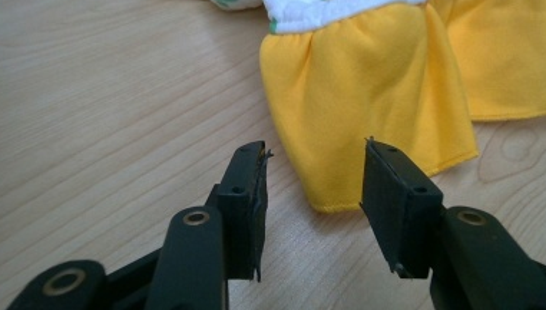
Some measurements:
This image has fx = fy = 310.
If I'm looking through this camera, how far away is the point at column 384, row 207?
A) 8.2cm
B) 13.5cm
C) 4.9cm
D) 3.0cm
A) 8.2cm

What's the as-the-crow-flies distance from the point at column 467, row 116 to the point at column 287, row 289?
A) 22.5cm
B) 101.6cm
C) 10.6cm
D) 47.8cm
C) 10.6cm

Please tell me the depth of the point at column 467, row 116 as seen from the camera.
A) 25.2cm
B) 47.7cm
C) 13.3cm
C) 13.3cm

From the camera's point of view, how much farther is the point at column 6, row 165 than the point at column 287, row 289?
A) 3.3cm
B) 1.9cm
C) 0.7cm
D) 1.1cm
A) 3.3cm

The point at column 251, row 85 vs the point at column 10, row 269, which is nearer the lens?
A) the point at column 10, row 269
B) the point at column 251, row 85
A) the point at column 10, row 269

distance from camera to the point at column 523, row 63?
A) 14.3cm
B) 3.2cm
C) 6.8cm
A) 14.3cm

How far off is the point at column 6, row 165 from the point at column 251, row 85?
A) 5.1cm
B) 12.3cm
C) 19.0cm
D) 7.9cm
B) 12.3cm

